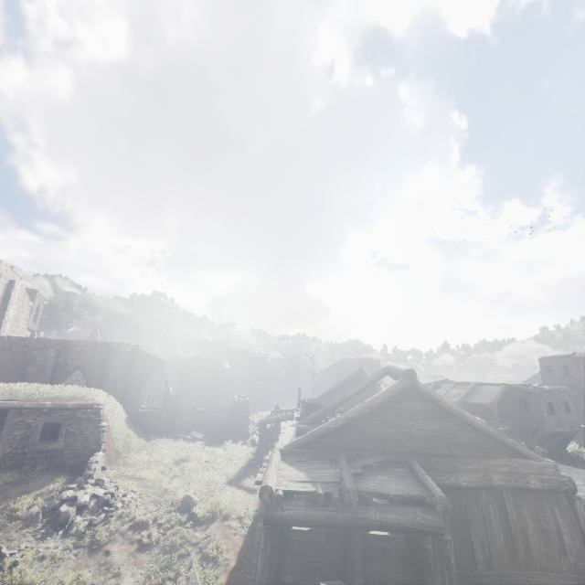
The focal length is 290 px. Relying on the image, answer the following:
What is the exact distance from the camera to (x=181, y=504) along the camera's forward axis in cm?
1208

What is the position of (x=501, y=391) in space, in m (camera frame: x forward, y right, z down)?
(24.25, 17.32, 8.22)

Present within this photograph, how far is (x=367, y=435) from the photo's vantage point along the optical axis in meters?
10.0

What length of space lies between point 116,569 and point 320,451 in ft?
23.2

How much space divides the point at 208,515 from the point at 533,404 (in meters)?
25.0

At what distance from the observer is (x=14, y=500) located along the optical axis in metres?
10.8

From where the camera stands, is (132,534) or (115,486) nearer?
(132,534)

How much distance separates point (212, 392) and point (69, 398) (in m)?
21.5

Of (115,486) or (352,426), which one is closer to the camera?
(352,426)

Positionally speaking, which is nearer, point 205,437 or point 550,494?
point 550,494

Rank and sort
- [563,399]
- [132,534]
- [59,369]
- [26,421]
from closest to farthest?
[132,534] < [26,421] < [59,369] < [563,399]

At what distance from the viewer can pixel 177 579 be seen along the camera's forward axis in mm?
8672

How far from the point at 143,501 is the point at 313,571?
749 centimetres

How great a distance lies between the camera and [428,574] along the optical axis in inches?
329

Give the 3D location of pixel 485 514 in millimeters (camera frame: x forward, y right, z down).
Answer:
(8969, 5928, 6797)

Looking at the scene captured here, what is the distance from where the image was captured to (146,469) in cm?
1491

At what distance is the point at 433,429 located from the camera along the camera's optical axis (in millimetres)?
9891

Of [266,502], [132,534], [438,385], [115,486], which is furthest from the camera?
[438,385]

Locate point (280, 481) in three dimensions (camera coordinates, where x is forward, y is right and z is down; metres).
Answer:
(8.34, -0.35, 5.38)

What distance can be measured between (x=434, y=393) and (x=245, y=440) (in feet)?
62.8

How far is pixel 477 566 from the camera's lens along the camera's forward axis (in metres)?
8.54

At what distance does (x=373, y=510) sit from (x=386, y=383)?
75.2 meters

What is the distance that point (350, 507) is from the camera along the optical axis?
24.8 feet
